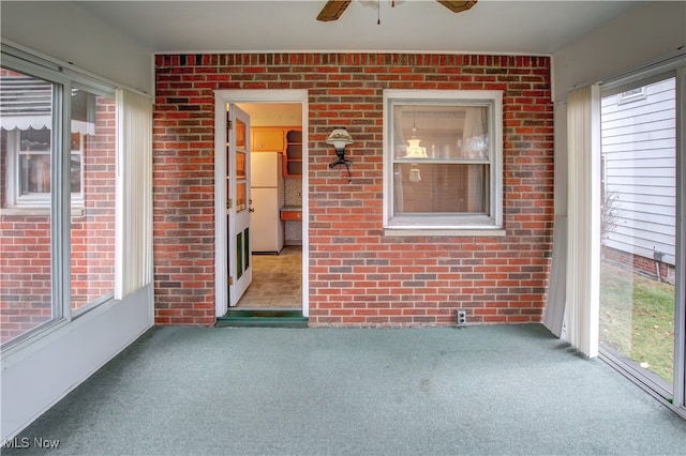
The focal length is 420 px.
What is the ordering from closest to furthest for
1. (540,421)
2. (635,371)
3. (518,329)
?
(540,421), (635,371), (518,329)

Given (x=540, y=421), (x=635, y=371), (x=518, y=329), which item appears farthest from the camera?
(x=518, y=329)

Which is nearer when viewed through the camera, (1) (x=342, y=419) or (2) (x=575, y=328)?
(1) (x=342, y=419)

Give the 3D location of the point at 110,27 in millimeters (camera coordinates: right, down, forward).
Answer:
(-1731, -1499, 3102)

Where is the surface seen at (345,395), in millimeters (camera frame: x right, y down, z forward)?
(17, 1049, 2602)

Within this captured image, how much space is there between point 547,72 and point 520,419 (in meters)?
2.98

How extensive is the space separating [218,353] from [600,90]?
138 inches

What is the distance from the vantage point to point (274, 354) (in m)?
3.23

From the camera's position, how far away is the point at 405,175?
3918 millimetres

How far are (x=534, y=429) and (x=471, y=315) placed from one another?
1646 mm

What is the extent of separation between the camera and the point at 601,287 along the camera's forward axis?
125 inches

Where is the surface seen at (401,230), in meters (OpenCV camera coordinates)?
(0.53, 0.02, 3.79)

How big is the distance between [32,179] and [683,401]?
4086 millimetres

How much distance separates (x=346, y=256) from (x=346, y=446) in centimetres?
191

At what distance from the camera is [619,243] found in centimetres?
304

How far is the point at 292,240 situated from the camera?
26.0 ft

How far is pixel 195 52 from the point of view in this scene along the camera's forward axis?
3.70 meters

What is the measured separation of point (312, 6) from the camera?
2775 millimetres

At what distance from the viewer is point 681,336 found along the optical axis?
2451 mm

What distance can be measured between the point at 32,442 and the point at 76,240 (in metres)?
1.34

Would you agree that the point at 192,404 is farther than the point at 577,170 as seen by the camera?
No

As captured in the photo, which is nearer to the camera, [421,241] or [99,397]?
[99,397]

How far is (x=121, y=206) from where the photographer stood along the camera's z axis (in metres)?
3.26
